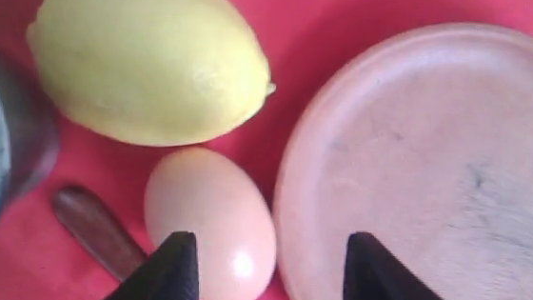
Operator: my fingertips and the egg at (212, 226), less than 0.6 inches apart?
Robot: Nope
